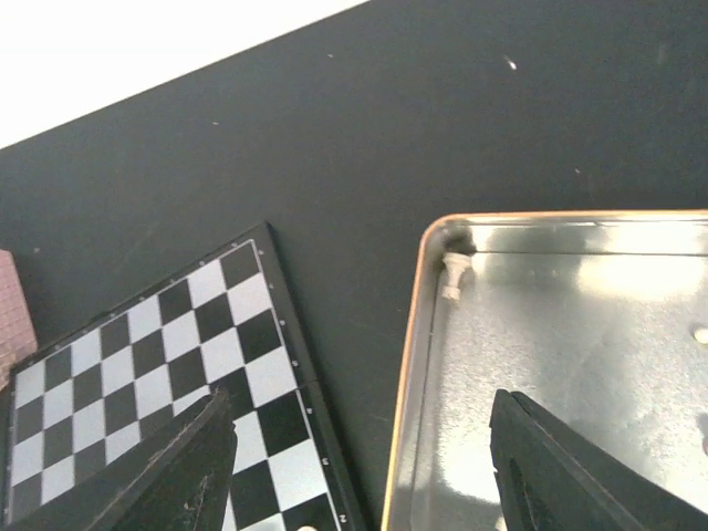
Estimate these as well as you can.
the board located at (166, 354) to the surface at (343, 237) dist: 16.3 cm
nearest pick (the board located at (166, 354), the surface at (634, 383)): the surface at (634, 383)
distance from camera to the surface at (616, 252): 25.3 cm
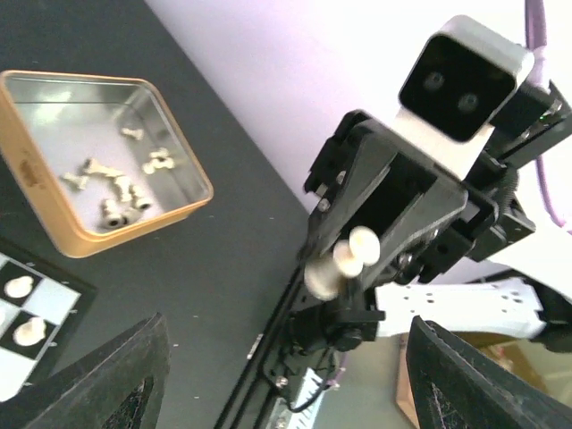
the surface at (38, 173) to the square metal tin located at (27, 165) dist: 1.9 cm
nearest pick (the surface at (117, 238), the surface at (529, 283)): the surface at (117, 238)
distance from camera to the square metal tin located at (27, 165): 32.7 cm
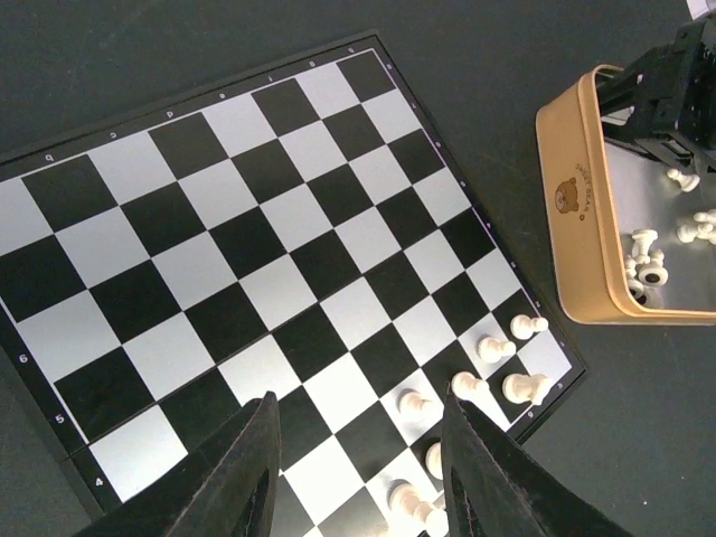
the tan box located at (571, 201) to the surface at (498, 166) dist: 5.9 cm
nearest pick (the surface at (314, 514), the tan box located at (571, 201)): the surface at (314, 514)
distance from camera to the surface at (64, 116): 23.6 cm
